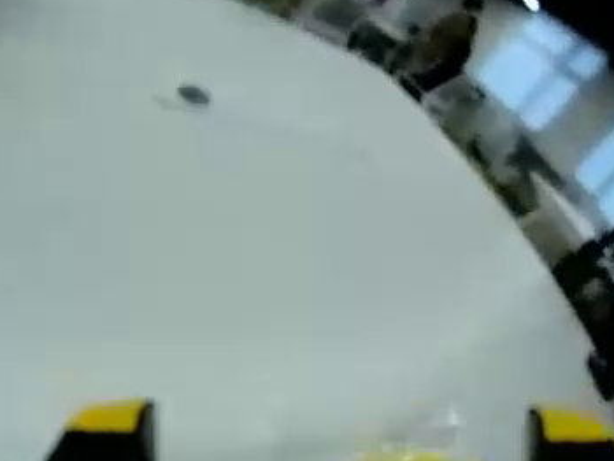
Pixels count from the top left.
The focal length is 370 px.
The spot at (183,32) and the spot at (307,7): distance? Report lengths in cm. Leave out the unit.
200.0

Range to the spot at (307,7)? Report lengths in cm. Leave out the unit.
207.6

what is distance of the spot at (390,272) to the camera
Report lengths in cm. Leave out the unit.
33.1

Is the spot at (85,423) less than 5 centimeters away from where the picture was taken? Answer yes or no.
No

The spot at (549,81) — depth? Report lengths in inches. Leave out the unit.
136.6

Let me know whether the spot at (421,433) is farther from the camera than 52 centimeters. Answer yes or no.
No

